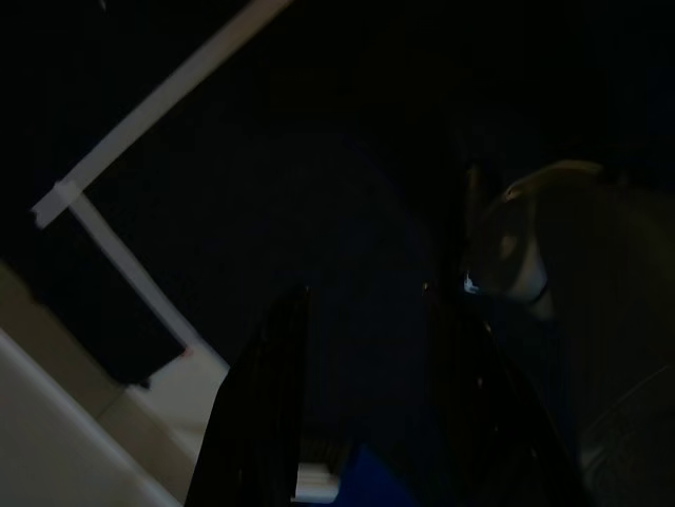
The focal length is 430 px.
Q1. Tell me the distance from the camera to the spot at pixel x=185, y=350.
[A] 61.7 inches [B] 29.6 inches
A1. B

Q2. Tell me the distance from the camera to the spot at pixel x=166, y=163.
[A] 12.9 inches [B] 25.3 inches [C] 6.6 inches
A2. B

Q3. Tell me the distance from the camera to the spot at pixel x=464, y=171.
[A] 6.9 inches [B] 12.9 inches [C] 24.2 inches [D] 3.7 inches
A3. C

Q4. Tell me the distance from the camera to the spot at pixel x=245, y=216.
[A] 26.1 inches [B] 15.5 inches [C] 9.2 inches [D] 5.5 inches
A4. A

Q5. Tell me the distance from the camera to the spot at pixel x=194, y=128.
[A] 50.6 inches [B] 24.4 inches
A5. B

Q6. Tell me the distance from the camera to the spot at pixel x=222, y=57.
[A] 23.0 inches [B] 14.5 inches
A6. A

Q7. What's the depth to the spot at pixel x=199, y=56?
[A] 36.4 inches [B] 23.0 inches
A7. B

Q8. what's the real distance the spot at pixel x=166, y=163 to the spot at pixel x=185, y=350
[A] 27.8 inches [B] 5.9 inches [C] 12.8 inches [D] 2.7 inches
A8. C

